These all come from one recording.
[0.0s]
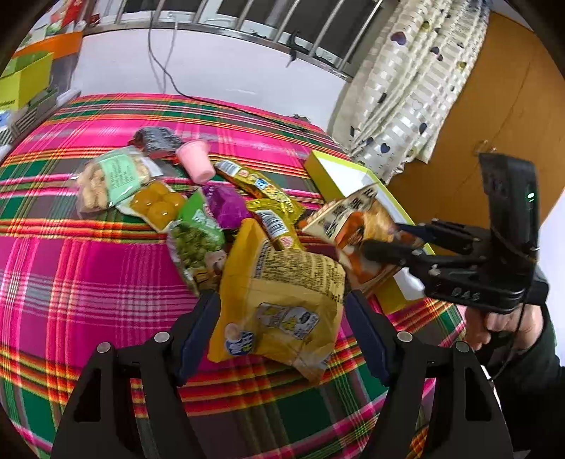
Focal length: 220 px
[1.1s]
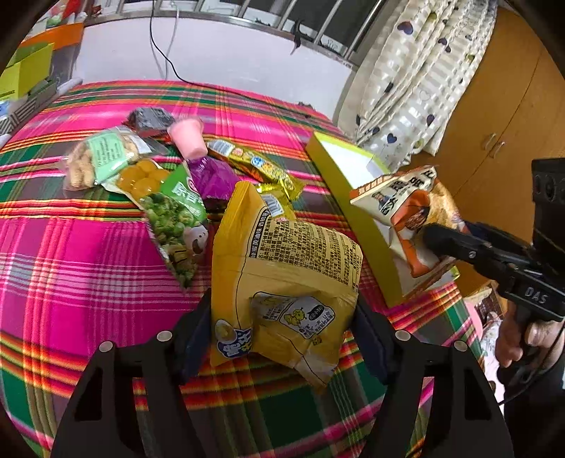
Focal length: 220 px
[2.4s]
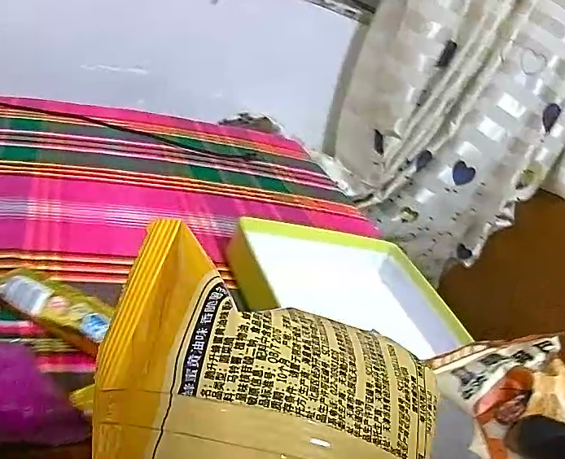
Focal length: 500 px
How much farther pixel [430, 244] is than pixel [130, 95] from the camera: 0.277 m.
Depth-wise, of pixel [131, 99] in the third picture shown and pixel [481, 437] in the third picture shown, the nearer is pixel [481, 437] in the third picture shown.
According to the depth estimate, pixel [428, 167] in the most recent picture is 0.917 m from the camera.
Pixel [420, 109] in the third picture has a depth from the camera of 0.853 m.
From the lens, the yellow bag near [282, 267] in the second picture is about 0.090 m away.
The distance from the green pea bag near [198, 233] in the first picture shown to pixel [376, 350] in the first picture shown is 0.118 m.
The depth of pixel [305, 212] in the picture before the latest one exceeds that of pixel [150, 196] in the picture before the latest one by 0.134 m.
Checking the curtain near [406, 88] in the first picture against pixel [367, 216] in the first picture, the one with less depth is pixel [367, 216] in the first picture.
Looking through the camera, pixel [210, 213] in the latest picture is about 0.435 m away.
